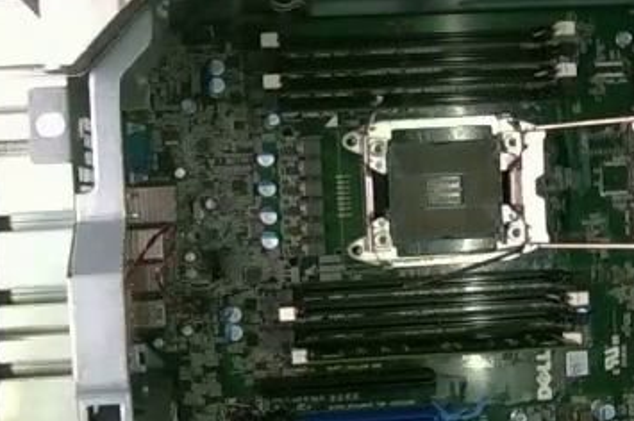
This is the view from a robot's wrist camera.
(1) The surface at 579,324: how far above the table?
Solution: roughly 0.9 inches
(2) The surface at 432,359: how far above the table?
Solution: roughly 0.6 inches
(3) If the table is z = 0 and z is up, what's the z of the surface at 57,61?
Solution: roughly 6.4 inches
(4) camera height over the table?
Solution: roughly 14.9 inches
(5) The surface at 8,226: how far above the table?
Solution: roughly 0.0 inches
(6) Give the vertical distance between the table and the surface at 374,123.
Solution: roughly 0.7 inches
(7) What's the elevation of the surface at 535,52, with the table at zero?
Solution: roughly 0.7 inches
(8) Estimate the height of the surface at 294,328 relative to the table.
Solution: roughly 1.0 inches
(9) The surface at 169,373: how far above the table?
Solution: roughly 0.8 inches
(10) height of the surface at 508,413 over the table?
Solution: roughly 0.6 inches
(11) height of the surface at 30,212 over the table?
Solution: roughly 0.0 inches
